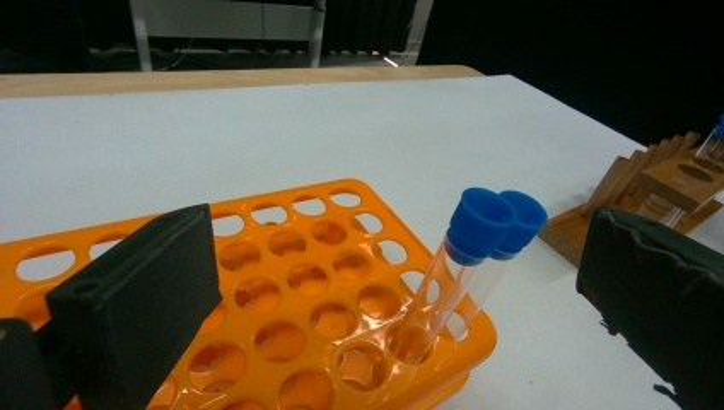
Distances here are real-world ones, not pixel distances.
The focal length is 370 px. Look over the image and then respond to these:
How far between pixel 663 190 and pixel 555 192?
139 millimetres

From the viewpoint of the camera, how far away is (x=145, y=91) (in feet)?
1.282

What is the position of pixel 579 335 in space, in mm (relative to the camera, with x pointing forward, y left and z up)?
(230, -136, -81)

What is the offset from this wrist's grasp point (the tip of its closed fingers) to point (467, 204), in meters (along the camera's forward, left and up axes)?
(-0.010, -0.020, 0.008)

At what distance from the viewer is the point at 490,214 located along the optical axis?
0.103 m

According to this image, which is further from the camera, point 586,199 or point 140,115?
point 586,199

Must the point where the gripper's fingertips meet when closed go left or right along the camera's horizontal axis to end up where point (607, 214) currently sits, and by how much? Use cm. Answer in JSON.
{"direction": "right", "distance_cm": 4.2}

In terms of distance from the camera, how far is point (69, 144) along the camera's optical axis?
273 millimetres

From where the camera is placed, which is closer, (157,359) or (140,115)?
(157,359)

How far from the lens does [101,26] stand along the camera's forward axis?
5.685ft

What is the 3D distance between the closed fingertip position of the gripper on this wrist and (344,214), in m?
0.088

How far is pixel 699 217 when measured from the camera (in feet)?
1.174

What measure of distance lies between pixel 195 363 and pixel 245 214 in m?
0.076

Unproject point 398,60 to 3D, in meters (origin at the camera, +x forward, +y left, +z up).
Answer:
(2.588, -0.253, 1.015)

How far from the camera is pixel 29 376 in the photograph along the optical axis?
4.5 centimetres

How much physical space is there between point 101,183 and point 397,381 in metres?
0.235

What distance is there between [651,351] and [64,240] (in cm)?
19.5

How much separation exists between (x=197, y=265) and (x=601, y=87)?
1202 mm

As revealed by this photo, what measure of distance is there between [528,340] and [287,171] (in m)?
0.210

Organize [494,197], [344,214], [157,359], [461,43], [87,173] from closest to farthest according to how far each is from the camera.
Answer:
[157,359], [494,197], [344,214], [87,173], [461,43]

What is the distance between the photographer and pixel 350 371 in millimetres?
137

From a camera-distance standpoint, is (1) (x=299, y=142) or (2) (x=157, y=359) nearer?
(2) (x=157, y=359)

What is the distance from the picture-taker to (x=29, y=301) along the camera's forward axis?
0.436 ft

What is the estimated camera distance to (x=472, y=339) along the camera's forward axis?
155 mm

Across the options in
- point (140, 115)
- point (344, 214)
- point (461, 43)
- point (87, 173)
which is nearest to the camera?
point (344, 214)

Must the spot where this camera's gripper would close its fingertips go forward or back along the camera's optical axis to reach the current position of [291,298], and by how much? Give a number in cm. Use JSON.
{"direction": "forward", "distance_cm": 4.0}

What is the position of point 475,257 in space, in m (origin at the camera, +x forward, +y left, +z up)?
(0.110, -0.033, -0.015)
